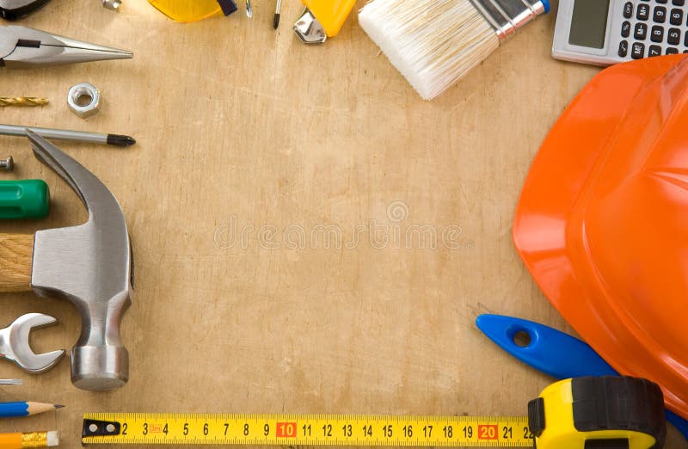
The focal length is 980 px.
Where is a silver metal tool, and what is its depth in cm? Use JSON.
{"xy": [88, 271], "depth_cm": 47.6}
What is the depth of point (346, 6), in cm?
53.9
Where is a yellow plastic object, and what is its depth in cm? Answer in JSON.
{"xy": [598, 414], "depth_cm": 45.0}
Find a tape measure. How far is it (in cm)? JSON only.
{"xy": [542, 423], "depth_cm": 46.8}
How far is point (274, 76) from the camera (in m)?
0.541
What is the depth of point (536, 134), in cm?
54.0
